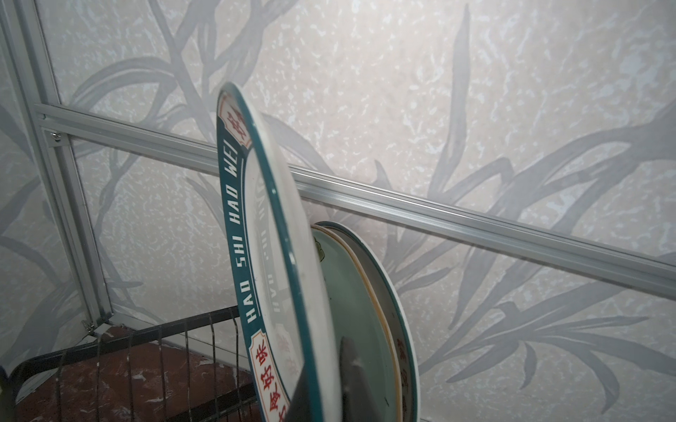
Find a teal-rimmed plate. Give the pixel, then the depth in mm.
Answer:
(256,218), 192 mm

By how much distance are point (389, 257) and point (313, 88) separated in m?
0.251

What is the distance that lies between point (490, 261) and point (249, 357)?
0.333 meters

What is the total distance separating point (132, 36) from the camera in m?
0.319

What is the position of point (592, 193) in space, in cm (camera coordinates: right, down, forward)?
(31.5, -2.1, 28.5)

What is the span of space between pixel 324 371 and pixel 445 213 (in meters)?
0.270

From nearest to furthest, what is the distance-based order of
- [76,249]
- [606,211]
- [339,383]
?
[339,383] < [606,211] < [76,249]

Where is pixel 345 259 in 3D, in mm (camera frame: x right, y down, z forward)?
(12, 34, 183)

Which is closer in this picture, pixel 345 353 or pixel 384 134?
pixel 345 353

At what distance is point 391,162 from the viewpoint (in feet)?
1.038

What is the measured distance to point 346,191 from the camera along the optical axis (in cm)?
30.3

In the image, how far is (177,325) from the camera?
0.259 metres

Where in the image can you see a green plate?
(351, 292)

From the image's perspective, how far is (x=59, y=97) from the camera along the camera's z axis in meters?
0.368

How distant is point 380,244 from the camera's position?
36.4 cm

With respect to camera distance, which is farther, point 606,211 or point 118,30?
point 118,30

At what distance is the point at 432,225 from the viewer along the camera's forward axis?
0.977 ft

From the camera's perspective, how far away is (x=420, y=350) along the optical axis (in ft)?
1.381

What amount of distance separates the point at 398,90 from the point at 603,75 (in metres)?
0.205
